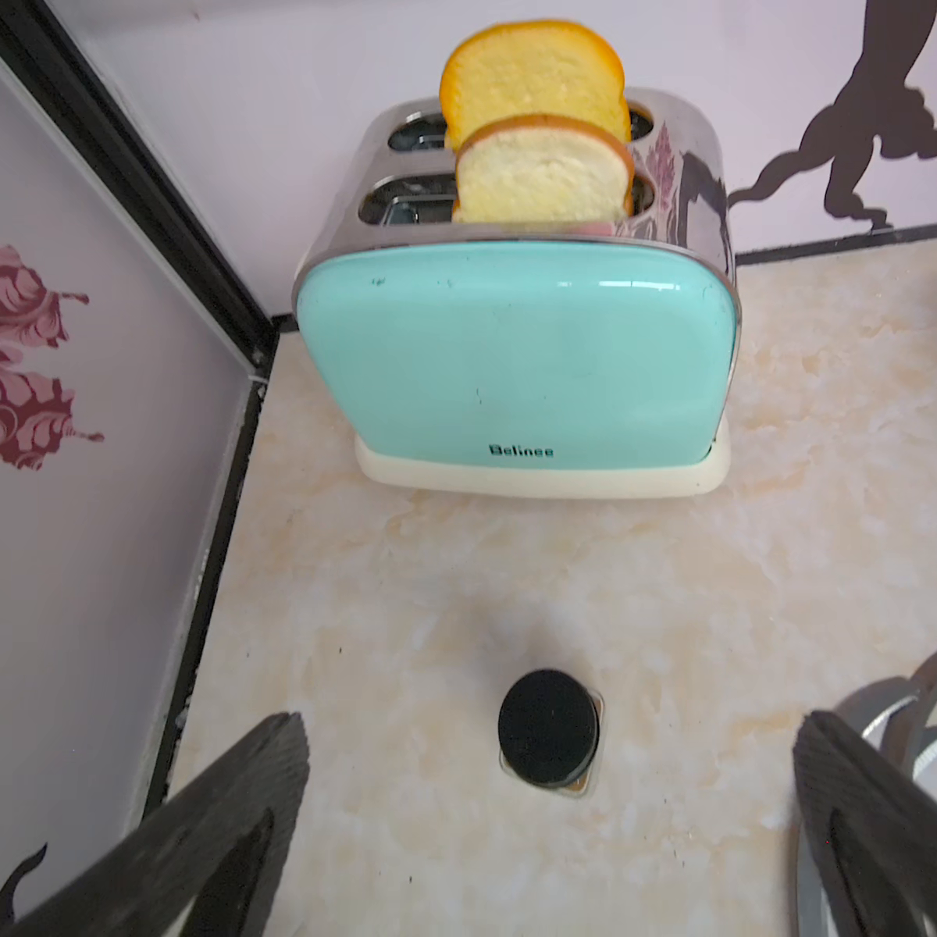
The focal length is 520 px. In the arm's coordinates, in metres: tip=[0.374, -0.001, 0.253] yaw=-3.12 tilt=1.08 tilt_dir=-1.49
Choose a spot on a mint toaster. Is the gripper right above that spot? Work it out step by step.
Mint toaster: pixel (524, 356)
Spot straight below the gripper: (593, 804)
Gap right in the image ~ -0.020 m
Gap up in the image ~ 0.176 m
Image right, in the arm's axes = (cos(yaw), sin(yaw)) = (cos(-3.12), sin(-3.12)) = (-1.000, -0.022)
Image up, in the arm's axes = (-sin(yaw), cos(yaw)) = (0.022, -1.000)
Move = gap right * image right + gap up * image up = -0.020 * (-1.000, -0.022) + 0.176 * (0.022, -1.000) = (0.024, -0.176) m
New position = tip + move = (0.374, -0.001) + (0.024, -0.176) = (0.398, -0.177) m
Length of the move = sqrt(0.024**2 + (-0.176)**2) = 0.178 m
Lined up (within 0.02 m)? 0.178 >= 0.02, so no
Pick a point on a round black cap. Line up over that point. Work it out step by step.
Round black cap: pixel (550, 720)
Spot straight below the gripper: (593, 804)
Gap right in the image ~ -0.013 m
Gap up in the image ~ 0.024 m
Image right, in the arm's axes = (cos(yaw), sin(yaw)) = (cos(-3.12), sin(-3.12)) = (-1.000, -0.022)
Image up, in the arm's axes = (-sin(yaw), cos(yaw)) = (0.022, -1.000)
Move = gap right * image right + gap up * image up = -0.013 * (-1.000, -0.022) + 0.024 * (0.022, -1.000) = (0.014, -0.024) m
New position = tip + move = (0.374, -0.001) + (0.014, -0.024) = (0.388, -0.025) m
Length of the move = sqrt(0.014**2 + (-0.024)**2) = 0.028 m
Lined up before moving (within 0.02 m)? 0.028 >= 0.02, so no
